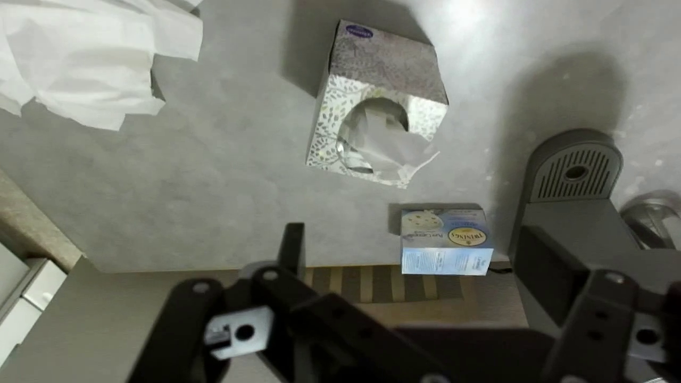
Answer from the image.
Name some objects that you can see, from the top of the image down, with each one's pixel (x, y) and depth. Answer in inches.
tissue box: [365, 63], 14.4 in
crumpled white tissue: [89, 63], 16.7 in
crumpled white tissue: [378, 141], 13.1 in
tissue box: [441, 241], 22.3 in

